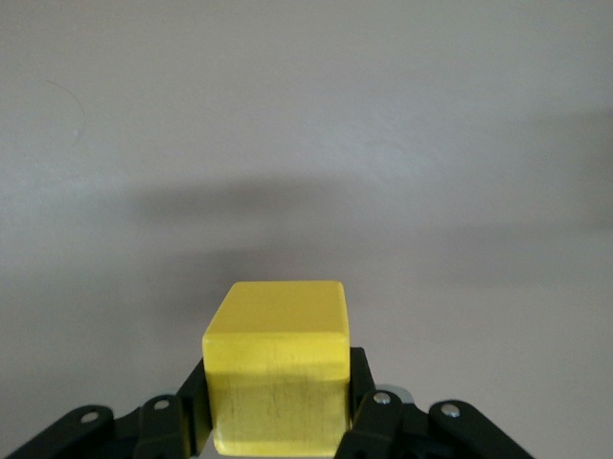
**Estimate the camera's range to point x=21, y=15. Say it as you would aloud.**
thirty centimetres

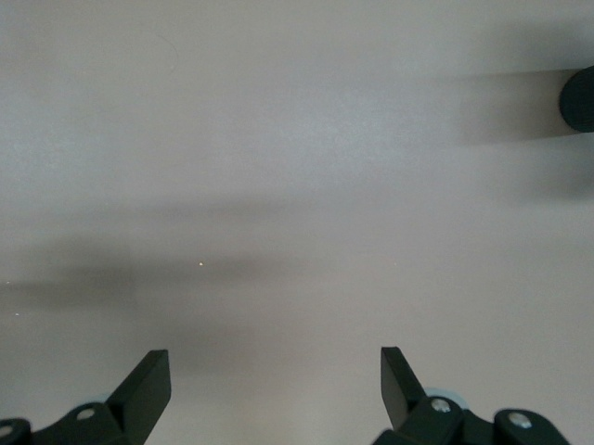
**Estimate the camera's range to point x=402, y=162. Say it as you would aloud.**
fifty-five centimetres

